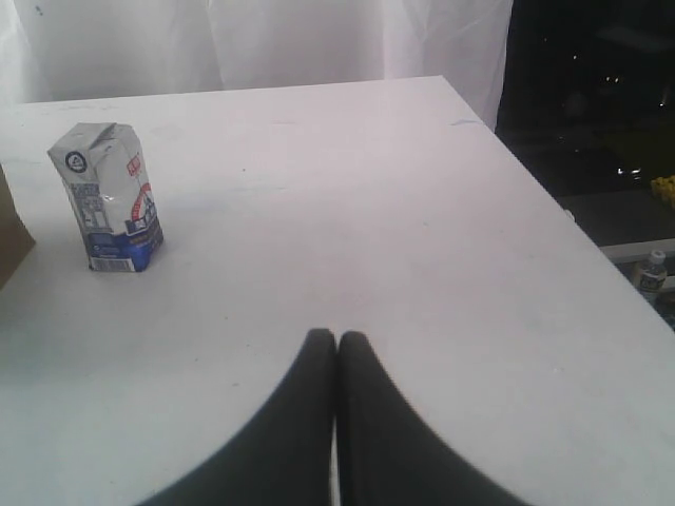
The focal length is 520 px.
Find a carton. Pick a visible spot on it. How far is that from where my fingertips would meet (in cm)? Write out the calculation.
Where the fingertips would meet: at (334, 366), depth ≈ 12.0 cm
Carton: at (105, 200), depth ≈ 36.4 cm
Ahead = object depth - fingertip depth = 36.4 - 12.0 = 24.4 cm
Right of the fingertips ≈ -16.0 cm
Down from the fingertips ≈ -5.1 cm
Straight-line distance = √(ahead² + right² + down²) = √(24.4² + (-16.0)² + (-5.1)²) = 29.6 cm
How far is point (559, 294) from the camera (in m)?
0.355
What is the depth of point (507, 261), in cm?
38.6
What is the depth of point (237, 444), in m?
0.073
